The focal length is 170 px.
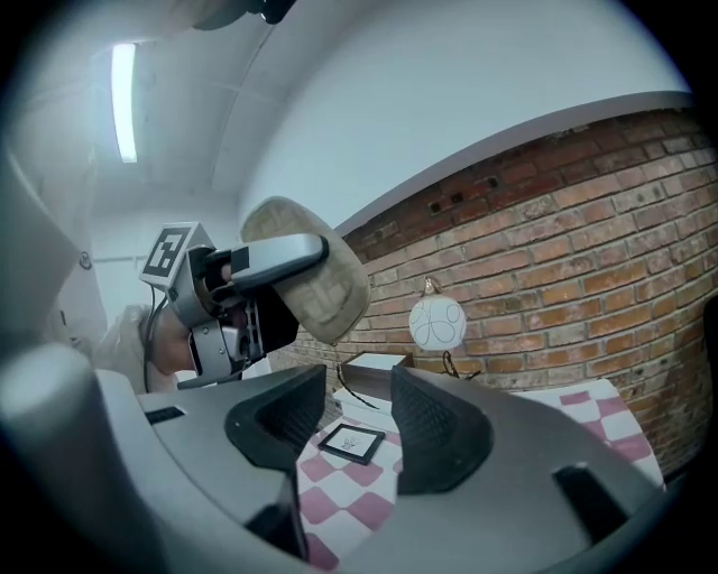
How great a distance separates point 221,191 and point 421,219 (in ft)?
9.79

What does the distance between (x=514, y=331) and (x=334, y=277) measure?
0.53 metres

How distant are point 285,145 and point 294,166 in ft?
1.17

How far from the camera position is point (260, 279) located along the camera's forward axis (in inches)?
4.85

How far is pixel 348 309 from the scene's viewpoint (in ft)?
0.44

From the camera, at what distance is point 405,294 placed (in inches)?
24.05

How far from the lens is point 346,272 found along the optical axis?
0.449 ft

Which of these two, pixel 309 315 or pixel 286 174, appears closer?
pixel 309 315

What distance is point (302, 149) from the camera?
31.95 inches

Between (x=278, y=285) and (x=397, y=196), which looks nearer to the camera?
(x=278, y=285)

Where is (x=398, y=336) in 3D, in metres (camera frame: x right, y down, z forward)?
(0.154, 0.203, 0.640)

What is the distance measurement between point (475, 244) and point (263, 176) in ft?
5.92

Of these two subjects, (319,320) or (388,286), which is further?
(388,286)

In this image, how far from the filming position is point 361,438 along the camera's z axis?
366 millimetres

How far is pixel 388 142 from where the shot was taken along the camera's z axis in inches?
17.46

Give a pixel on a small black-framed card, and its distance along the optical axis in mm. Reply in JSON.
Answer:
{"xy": [351, 442], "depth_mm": 359}

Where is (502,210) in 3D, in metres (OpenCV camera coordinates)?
(0.402, -0.213, 0.371)

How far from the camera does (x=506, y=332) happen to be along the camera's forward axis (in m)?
0.39
